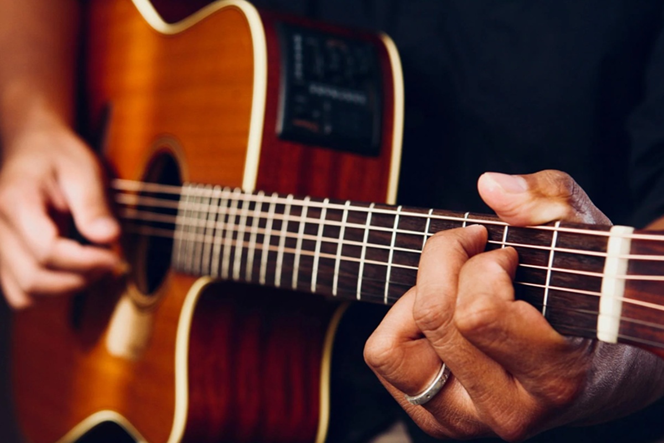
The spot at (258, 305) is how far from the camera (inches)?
23.2 inches

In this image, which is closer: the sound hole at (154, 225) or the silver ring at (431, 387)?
The silver ring

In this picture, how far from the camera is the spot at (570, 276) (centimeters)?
40.3 centimeters

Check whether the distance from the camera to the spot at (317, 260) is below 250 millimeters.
No

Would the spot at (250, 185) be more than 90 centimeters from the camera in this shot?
No

